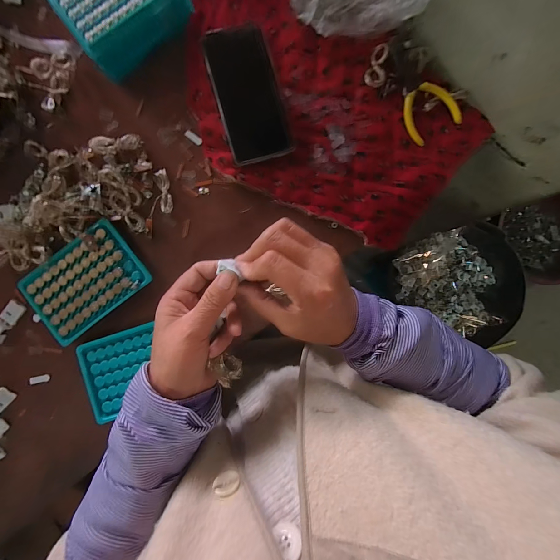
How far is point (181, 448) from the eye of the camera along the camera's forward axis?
0.23m

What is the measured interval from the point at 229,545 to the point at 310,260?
8.16 inches

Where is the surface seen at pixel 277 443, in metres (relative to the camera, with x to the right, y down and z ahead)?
(-0.003, 0.159, 0.261)

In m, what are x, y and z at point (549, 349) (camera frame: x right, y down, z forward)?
(1.260, 0.323, 1.257)

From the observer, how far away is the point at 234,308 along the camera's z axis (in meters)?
0.26

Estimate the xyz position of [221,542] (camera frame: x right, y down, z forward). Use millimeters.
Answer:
(-41, 183, 188)

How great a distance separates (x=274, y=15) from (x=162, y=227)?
304 mm

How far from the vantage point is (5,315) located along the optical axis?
1.079 feet

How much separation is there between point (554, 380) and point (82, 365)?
1809mm

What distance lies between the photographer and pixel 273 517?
0.20m

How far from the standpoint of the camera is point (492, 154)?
35.7 centimetres

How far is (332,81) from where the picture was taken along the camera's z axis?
1.095 feet

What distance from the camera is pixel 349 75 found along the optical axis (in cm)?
33.3

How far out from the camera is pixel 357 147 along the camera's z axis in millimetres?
329

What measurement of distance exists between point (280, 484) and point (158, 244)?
283 millimetres

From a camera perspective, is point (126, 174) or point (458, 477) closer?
point (458, 477)

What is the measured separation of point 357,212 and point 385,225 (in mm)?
38

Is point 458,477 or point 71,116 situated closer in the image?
point 458,477

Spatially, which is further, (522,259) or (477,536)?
(522,259)

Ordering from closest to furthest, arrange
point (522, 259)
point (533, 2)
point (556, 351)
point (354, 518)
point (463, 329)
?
point (354, 518)
point (533, 2)
point (463, 329)
point (522, 259)
point (556, 351)

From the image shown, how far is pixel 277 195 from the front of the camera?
1.082 feet

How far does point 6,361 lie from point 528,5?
66.8 centimetres

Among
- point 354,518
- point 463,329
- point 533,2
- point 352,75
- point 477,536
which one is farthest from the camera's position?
point 463,329
